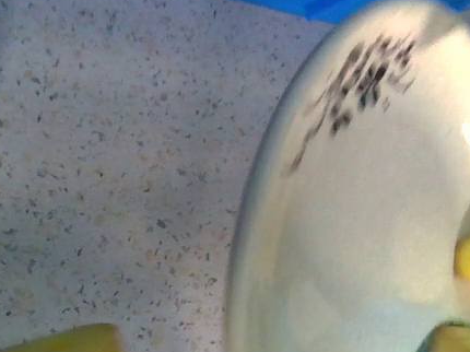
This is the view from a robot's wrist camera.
Which side edge of the image is the cream plate at <385, 157> close to, right or left?
=> Right.
To put the cream plate at <385, 157> dead centre, is aiming the camera a bit more to the right the correct fix?
=> Yes.
